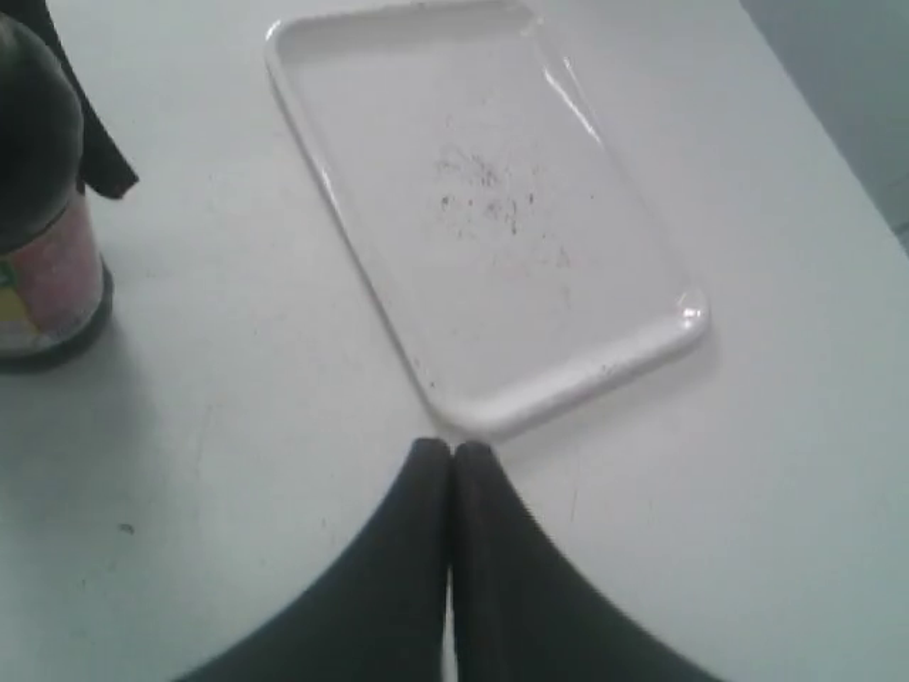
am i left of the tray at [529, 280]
Yes

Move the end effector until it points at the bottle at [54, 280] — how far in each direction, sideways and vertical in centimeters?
12.0 to the left / 0.5 up

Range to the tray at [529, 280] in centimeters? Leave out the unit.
38.9

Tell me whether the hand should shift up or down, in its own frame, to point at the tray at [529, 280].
down

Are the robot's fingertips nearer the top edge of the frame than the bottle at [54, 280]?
No

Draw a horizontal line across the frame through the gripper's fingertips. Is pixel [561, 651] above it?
No

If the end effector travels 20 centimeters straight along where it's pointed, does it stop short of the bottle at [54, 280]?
No

